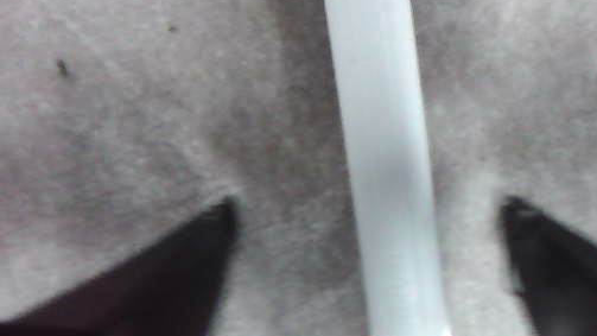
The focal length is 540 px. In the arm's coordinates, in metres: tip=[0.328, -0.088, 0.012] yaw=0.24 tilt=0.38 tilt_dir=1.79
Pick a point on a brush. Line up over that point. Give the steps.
Brush: pixel (379, 131)
Spot straight below the gripper: (369, 216)
Offset right in the picture ≈ 0.002 m
Offset up in the picture ≈ 0.022 m
Picture right, in the arm's axes = (cos(yaw), sin(yaw)) = (cos(0.24), sin(0.24)) = (0.971, 0.238)
Picture up, in the arm's axes = (-sin(yaw), cos(yaw)) = (-0.238, 0.971)
Move = offset right × picture right + offset up × picture up = 0.002 × (0.971, 0.238) + 0.022 × (-0.238, 0.971) = (-0.003, 0.022) m
Goal = tip + move = (0.328, -0.088) + (-0.003, 0.022) = (0.325, -0.066) m
Distance to move = √((-0.003)² + 0.022²) = 0.022 m
Already lined up (within 0.02 m)? 0.022 ≥ 0.02, so no
